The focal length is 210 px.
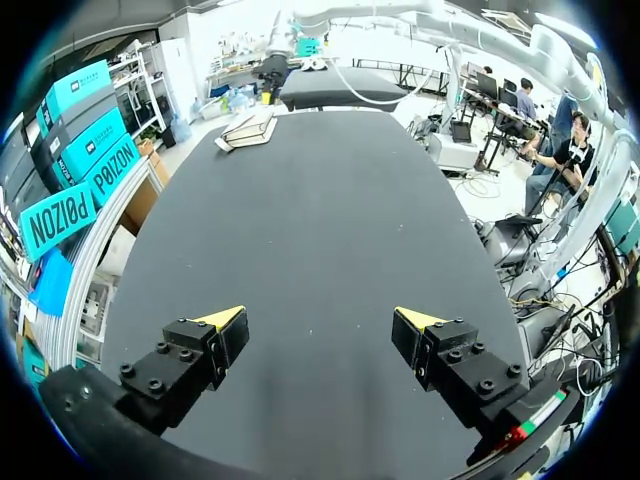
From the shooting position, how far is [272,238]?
332mm

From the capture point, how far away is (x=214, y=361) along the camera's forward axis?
2.77 inches

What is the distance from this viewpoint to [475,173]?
1.658 meters

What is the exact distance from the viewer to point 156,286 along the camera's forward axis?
0.281 metres

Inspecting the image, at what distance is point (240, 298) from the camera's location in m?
0.270

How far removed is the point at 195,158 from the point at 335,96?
2.538 feet

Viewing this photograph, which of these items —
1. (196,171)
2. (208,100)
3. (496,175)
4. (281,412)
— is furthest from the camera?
(208,100)

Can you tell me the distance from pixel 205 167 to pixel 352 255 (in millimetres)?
465

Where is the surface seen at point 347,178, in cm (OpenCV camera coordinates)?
(5.7, -12.2, 41.6)

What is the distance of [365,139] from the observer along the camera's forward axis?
528 millimetres

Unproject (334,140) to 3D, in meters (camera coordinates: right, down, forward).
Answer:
(0.040, -0.264, 0.527)

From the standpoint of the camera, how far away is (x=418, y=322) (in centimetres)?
8.7

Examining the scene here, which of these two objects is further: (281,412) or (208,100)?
(208,100)

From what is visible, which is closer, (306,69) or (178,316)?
(178,316)

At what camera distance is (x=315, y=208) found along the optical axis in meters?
0.367

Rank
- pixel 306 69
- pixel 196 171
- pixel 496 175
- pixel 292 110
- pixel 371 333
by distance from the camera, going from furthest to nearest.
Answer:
pixel 496 175, pixel 306 69, pixel 292 110, pixel 196 171, pixel 371 333

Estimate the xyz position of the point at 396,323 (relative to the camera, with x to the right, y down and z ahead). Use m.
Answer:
(0.043, 0.047, 0.105)

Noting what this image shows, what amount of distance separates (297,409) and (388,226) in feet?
0.970

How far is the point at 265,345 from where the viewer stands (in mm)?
230

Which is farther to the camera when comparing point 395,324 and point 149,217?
point 149,217

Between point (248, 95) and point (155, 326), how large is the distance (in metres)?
4.131

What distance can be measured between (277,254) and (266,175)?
213 mm

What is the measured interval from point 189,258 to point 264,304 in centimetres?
16.8
